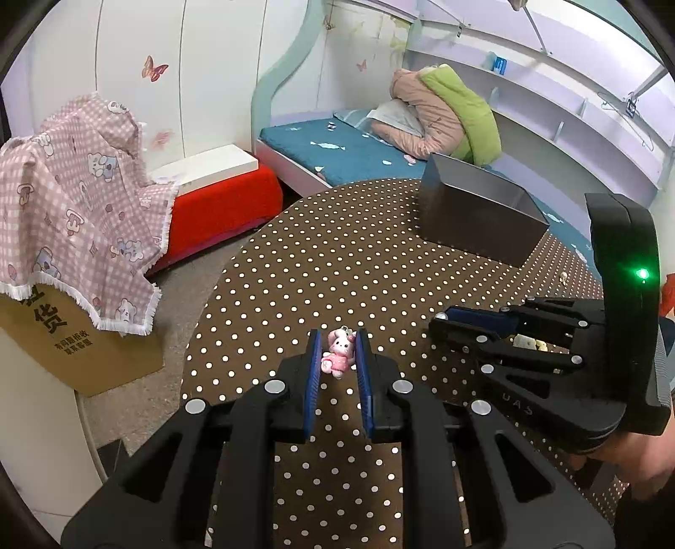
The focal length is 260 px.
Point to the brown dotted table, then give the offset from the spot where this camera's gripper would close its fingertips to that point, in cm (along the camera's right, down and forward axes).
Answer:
(337, 270), offset (0.0, -3.6, 8.6)

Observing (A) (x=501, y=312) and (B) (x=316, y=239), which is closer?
(A) (x=501, y=312)

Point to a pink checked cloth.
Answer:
[80, 198]

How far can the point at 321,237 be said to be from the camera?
242 mm

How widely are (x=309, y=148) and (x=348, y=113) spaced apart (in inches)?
23.27

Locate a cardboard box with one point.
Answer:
(63, 338)

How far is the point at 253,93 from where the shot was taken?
1.035m

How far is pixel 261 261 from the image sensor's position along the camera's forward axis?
21.1 cm

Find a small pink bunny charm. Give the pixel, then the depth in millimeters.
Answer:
[337,352], 119 millimeters

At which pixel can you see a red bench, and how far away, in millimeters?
(220, 202), 986 millimeters

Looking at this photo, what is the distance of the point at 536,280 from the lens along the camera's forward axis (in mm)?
249

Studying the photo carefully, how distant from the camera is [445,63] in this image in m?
1.212

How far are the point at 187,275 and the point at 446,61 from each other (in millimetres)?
2029

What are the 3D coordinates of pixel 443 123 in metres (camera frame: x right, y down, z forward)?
(0.508, -0.717, 1.026)

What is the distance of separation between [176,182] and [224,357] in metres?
1.005

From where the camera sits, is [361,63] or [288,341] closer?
[288,341]

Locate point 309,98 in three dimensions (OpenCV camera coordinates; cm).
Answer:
(-16.5, -100.5, 125.5)

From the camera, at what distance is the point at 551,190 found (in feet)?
3.705

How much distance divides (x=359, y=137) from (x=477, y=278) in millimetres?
1268

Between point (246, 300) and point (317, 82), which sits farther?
point (317, 82)

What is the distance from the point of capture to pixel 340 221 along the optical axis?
0.866 ft

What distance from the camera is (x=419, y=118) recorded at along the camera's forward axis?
1.116 metres

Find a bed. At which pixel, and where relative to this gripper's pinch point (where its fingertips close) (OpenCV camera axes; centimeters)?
(359, 148), offset (10.5, -64.0, 103.2)
